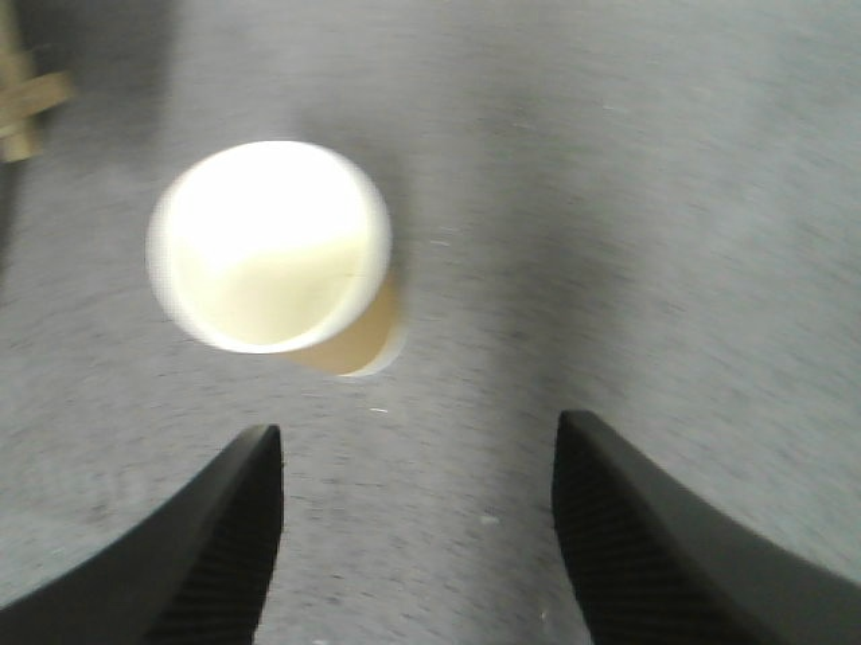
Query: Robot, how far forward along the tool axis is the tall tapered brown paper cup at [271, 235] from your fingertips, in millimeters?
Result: Something like 178 mm.
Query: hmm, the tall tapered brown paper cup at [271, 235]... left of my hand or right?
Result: Easy: left.
